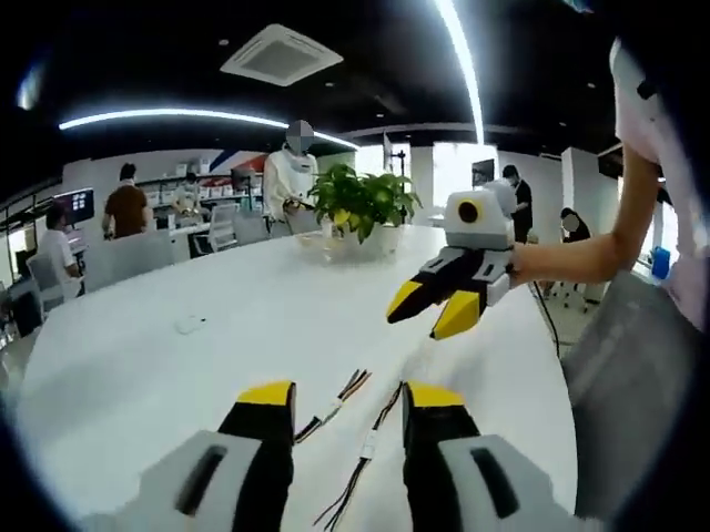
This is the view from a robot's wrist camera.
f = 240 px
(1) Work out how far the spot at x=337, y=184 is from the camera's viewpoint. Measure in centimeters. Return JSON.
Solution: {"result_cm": 70.7}
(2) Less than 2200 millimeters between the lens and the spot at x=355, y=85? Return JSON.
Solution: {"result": false}
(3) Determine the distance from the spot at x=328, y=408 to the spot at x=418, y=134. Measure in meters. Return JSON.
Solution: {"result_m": 5.738}
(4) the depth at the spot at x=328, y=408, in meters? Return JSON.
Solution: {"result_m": 0.210}
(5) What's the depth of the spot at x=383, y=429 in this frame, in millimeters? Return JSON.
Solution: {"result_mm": 191}
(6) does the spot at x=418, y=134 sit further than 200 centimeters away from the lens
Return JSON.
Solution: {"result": true}
